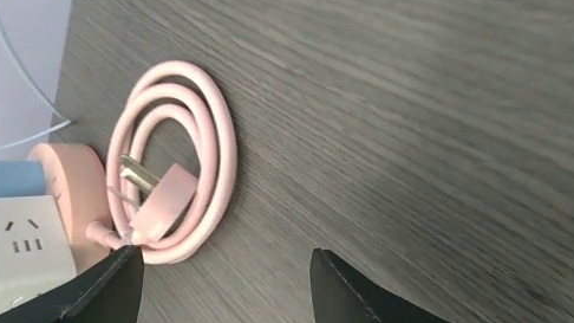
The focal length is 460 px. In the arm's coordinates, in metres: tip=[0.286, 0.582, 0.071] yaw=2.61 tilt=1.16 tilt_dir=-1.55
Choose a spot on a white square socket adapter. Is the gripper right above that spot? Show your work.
White square socket adapter: pixel (4, 252)
Where the gripper would land: (304, 252)
Error right in the picture ≈ -0.163 m
Error up in the picture ≈ -0.009 m
Picture right, in the arm's axes = (cos(yaw), sin(yaw)) = (cos(2.61), sin(2.61)) = (-0.862, 0.507)
Picture up, in the arm's axes = (-sin(yaw), cos(yaw)) = (-0.507, -0.862)
Move = error right * picture right + error up * picture up = -0.163 * (-0.862, 0.507) + (-0.009) * (-0.507, -0.862) = (0.145, -0.075) m
New position = tip + move = (0.286, 0.582) + (0.145, -0.075) = (0.431, 0.507) m
Length of the move = sqrt(0.145^2 + (-0.075)^2) = 0.163 m
Lined up (within 0.02 m)? 0.163 >= 0.02, so no
